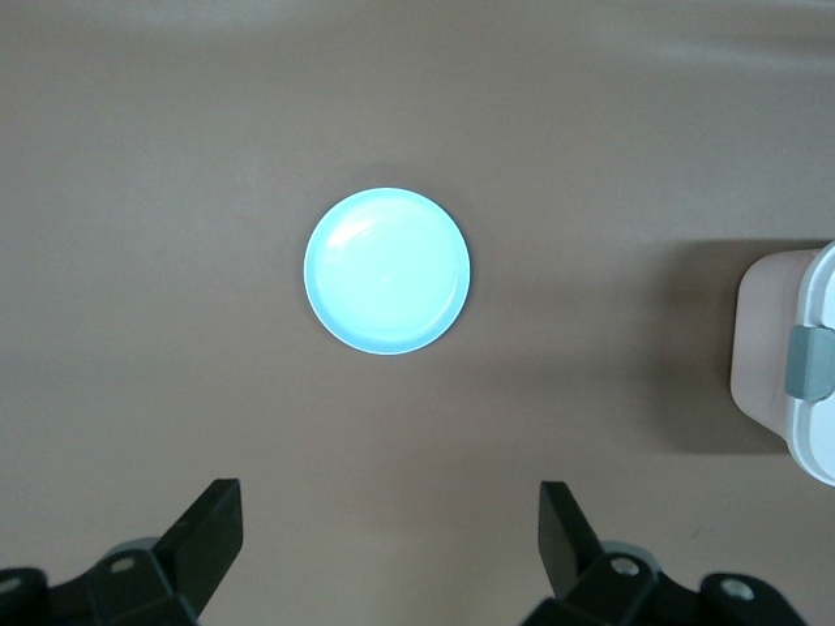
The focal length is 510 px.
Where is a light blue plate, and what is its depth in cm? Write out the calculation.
Pixel: (388, 271)
Opposite edges: (303, 271), (470, 271)
Apparent span = 470 - 303 = 167 px
Actual span ≈ 18.7 cm
Depth = focal length * actual span / apparent span = 510 * 18.7 / 167 = 57.1 cm
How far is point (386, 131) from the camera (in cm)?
56.2
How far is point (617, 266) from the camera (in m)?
0.58
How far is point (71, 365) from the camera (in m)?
0.59
